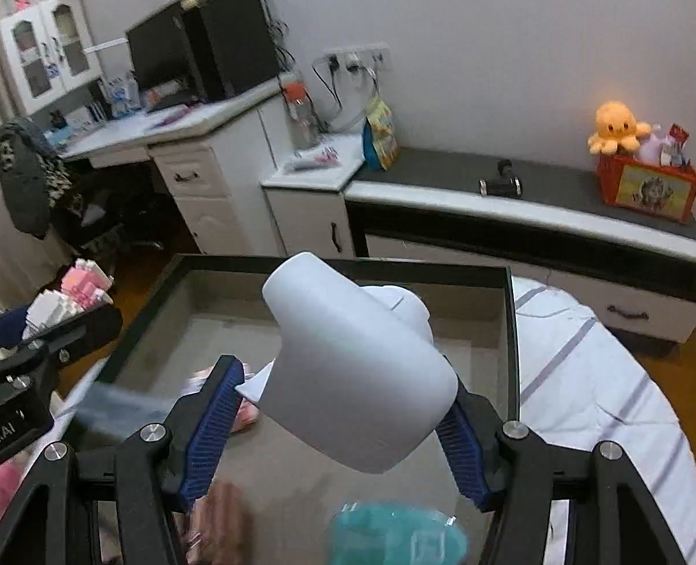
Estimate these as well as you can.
Question: Could you estimate how far the spot at x=360, y=157 is from the camera?
Answer: 1135 mm

Question: Could you check which is nearer to the camera, the spot at x=590, y=437 or the spot at x=434, y=230?
Answer: the spot at x=590, y=437

Question: Depth of the spot at x=88, y=415 from the viewer?
Answer: 186 mm

Question: how far between the spot at x=433, y=409 and the spot at x=488, y=100
Answer: 1179 mm

Question: Looking at this photo, is the spot at x=433, y=409 farther from the camera than the spot at x=488, y=100?
Answer: no

Question: What is the depth value of the spot at x=601, y=203?
Answer: 823 mm

